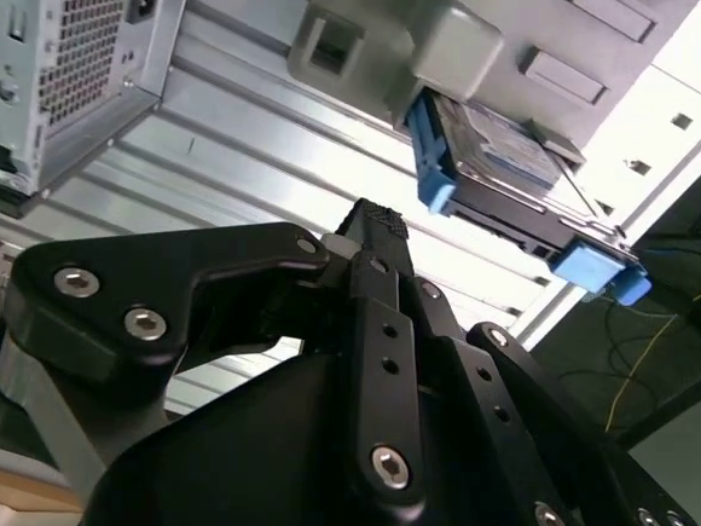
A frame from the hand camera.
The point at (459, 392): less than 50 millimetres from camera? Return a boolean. False
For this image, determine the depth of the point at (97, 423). 67 millimetres.
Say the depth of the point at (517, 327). 451 millimetres.
